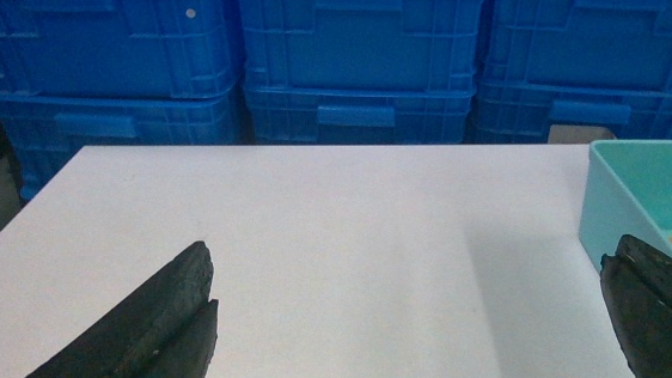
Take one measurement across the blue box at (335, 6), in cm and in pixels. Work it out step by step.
Physical size: about 29.0 cm
Opposite edges: (240, 5), (480, 8)
Apparent size = sqrt((480 - 240)^2 + (8 - 5)^2) = 240 px
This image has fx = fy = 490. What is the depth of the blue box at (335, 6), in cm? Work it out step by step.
Depth = focal length * physical size / apparent size = 490 * 29.0 / 240 = 59.2 cm
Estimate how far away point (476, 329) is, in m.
0.375
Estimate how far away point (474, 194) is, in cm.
52.8
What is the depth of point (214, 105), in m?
0.603
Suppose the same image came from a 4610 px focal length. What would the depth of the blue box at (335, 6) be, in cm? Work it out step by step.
Depth = focal length * physical size / apparent size = 4610 * 29.0 / 240 = 557.0 cm
